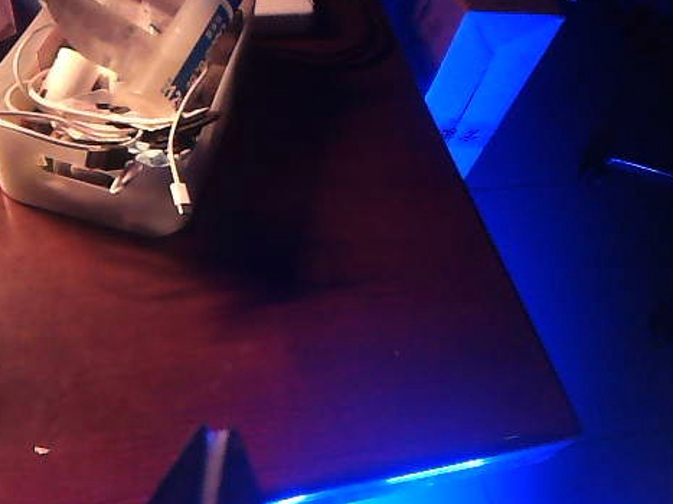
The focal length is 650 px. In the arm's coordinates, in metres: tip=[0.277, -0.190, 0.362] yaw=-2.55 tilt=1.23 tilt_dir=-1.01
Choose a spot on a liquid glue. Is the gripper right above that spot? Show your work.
Liquid glue: at (203, 30)
Going straight down, the gripper lands: below the image
Error right in the image: about -0.033 m
Error up in the image: about 0.383 m
Image right, in the arm's axes = (cos(yaw), sin(yaw)) = (cos(-2.55), sin(-2.55)) = (-0.830, -0.558)
Image up, in the arm's axes = (-sin(yaw), cos(yaw)) = (0.558, -0.830)
Move = error right * image right + error up * image up = -0.033 * (-0.830, -0.558) + 0.383 * (0.558, -0.830) = (0.241, -0.299) m
Goal = tip + move = (0.277, -0.190) + (0.241, -0.299) = (0.518, -0.489) m
Distance to move = sqrt(0.241^2 + (-0.299)^2) = 0.384 m
Lined up (within 0.02 m)? 0.384 >= 0.02, so no
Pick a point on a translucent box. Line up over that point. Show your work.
Translucent box: at (92, 190)
Going straight down, the gripper lands: below the image
Error right in the image: about -0.097 m
Error up in the image: about 0.258 m
Image right, in the arm's axes = (cos(yaw), sin(yaw)) = (cos(-2.55), sin(-2.55)) = (-0.830, -0.558)
Image up, in the arm's axes = (-sin(yaw), cos(yaw)) = (0.558, -0.830)
Move = error right * image right + error up * image up = -0.097 * (-0.830, -0.558) + 0.258 * (0.558, -0.830) = (0.224, -0.160) m
Goal = tip + move = (0.277, -0.190) + (0.224, -0.160) = (0.501, -0.350) m
Distance to move = sqrt(0.224^2 + (-0.160)^2) = 0.275 m
Already lined up (within 0.02 m)? 0.275 >= 0.02, so no
